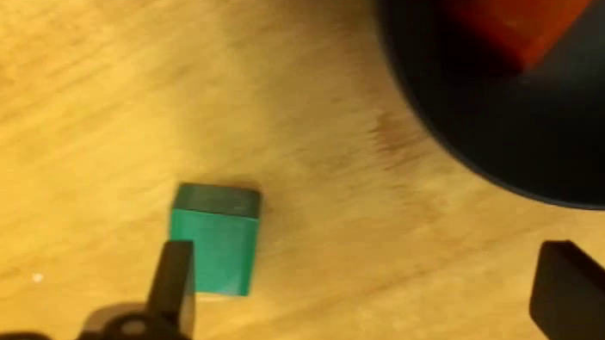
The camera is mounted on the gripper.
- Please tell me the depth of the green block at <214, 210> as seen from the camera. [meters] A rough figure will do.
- ~0.26 meters
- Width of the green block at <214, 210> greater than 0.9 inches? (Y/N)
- Y
